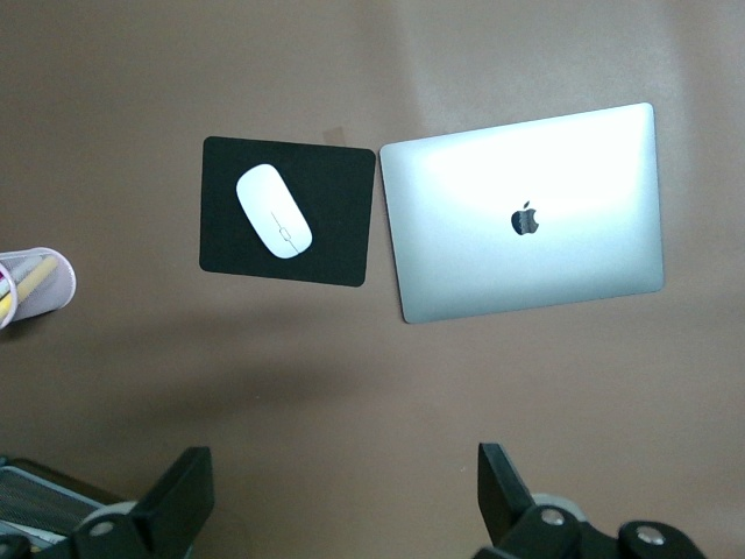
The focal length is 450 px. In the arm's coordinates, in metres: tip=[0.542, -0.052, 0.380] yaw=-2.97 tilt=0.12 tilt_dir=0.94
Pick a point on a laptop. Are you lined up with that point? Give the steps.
Laptop: pixel (520, 216)
Spot straight below the gripper: (394, 282)
Error right in the image ≈ 0.146 m
Error up in the image ≈ 0.076 m
Image right, in the arm's axes = (cos(yaw), sin(yaw)) = (cos(-2.97), sin(-2.97)) = (-0.985, -0.171)
Image up, in the arm's axes = (-sin(yaw), cos(yaw)) = (0.171, -0.985)
Move = error right × image right + error up × image up = 0.146 × (-0.985, -0.171) + 0.076 × (0.171, -0.985) = (-0.131, -0.100) m
New position = tip + move = (0.542, -0.052) + (-0.131, -0.100) = (0.411, -0.152) m
Distance to move = √((-0.131)² + (-0.100)²) = 0.165 m
Lined up (within 0.02 m)? 0.165 ≥ 0.02, so no
